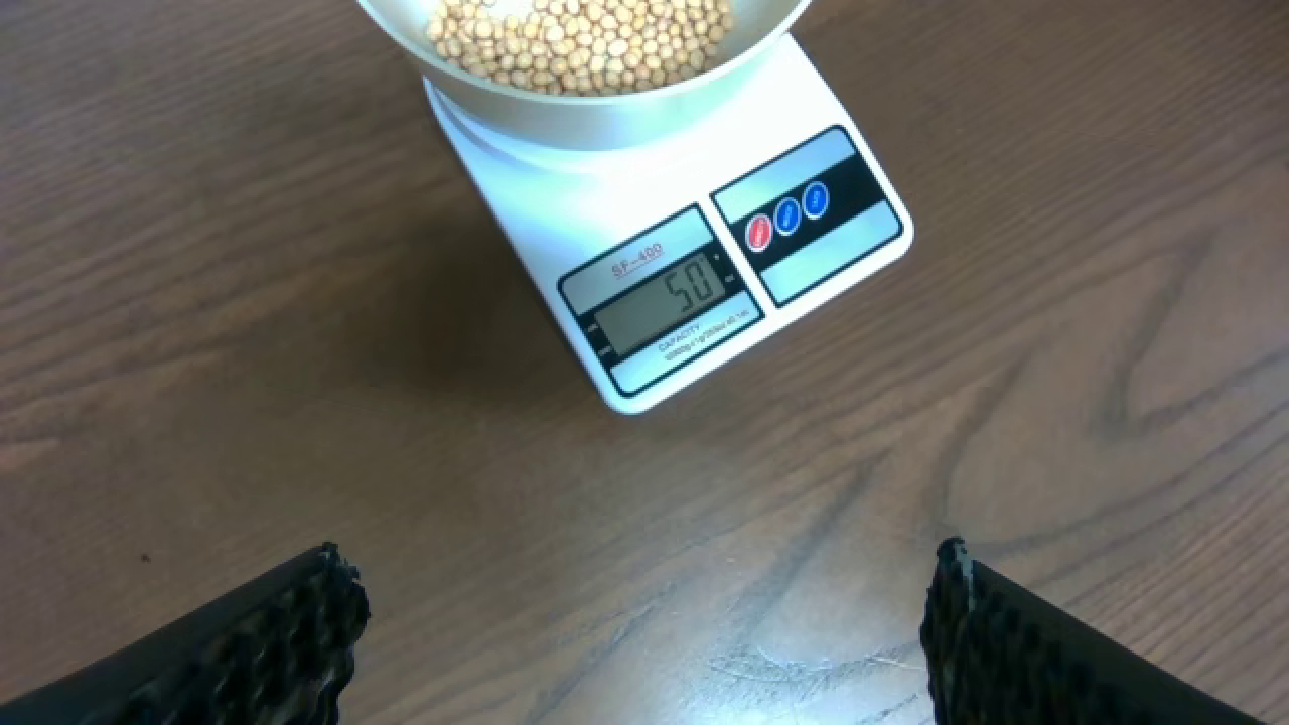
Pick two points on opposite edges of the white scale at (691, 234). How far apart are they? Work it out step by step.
Physical span ≈ 15.2 cm
Edge pixels: (519, 258), (820, 78)
Span in the image = √((820 - 519)² + (258 - 78)²) = 351 px
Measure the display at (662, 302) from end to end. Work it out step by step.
Physical span ≈ 5.2 cm
Edge pixels: (606, 335), (714, 272)
Span in the image = √((714 - 606)² + (335 - 272)²) = 125 px
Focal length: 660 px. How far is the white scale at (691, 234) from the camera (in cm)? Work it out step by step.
Depth = focal length × physical span / span in the image = 660 × 15.2 / 351 = 28.6 cm
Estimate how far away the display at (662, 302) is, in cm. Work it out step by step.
Depth = focal length × physical span / span in the image = 660 × 5.2 / 125 = 27.5 cm
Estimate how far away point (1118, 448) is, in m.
0.285
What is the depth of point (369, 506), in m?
0.263
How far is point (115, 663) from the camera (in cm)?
6.3
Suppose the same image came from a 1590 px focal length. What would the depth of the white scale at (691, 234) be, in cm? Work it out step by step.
Depth = focal length × physical span / span in the image = 1590 × 15.2 / 351 = 68.9 cm
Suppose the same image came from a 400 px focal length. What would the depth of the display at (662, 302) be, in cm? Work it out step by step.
Depth = focal length × physical span / span in the image = 400 × 5.2 / 125 = 16.6 cm
